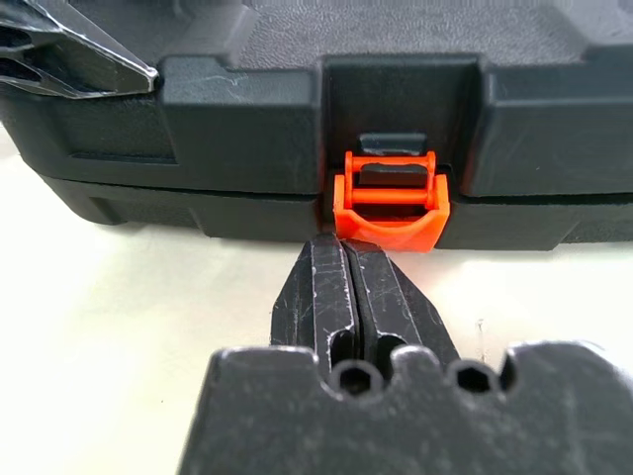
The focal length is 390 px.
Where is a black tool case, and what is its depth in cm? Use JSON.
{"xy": [212, 116], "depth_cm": 9.1}
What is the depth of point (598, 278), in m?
0.119
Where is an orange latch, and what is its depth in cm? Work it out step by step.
Position in the image: (416, 232)
Opposite edges: (334, 201), (448, 201)
Span in the image = 448 - 334 = 114 px
Real span ~ 2.8 cm
Depth = focal length * real span / span in the image = 390 * 2.8 / 114 = 9.6 cm
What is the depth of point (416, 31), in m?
0.098
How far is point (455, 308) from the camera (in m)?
0.116
